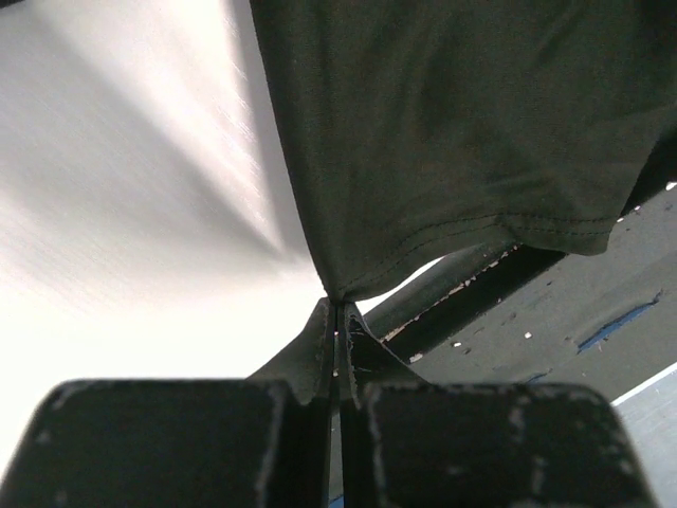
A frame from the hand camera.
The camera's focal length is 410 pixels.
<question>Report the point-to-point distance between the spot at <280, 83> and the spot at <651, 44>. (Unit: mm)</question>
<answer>136 mm</answer>
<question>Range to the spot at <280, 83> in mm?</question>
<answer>124 mm</answer>
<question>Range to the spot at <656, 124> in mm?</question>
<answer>161 mm</answer>
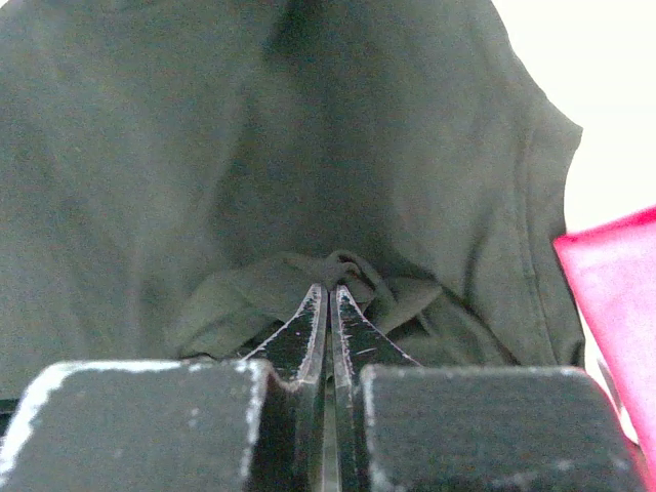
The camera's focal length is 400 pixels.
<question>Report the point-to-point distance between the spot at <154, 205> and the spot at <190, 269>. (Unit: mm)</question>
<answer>46 mm</answer>
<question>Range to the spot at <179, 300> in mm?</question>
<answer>268 mm</answer>
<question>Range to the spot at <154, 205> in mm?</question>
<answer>254 mm</answer>
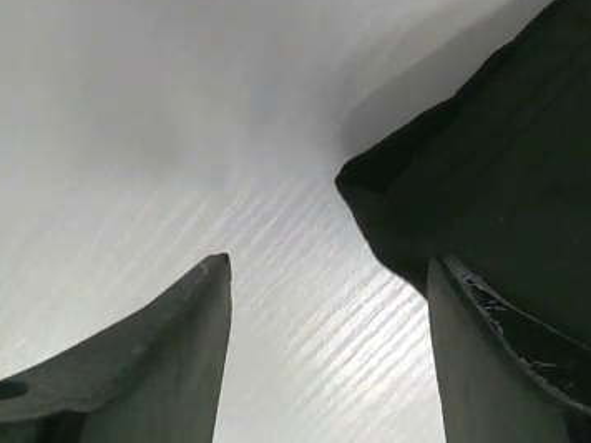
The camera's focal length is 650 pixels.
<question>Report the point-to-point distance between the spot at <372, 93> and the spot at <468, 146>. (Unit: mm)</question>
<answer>30 mm</answer>
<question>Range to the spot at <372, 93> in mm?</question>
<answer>165 mm</answer>
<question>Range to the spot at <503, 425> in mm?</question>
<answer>86 mm</answer>
